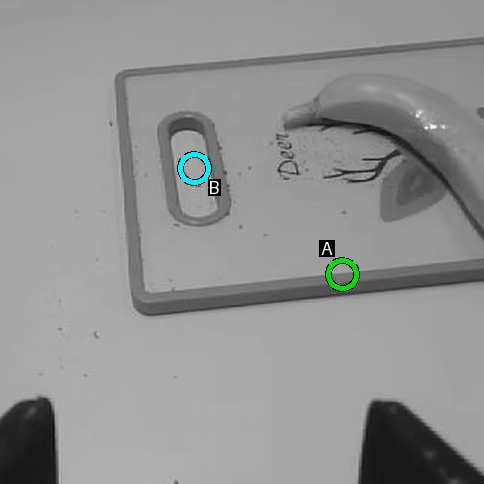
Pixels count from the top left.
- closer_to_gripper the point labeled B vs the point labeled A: the point labeled A
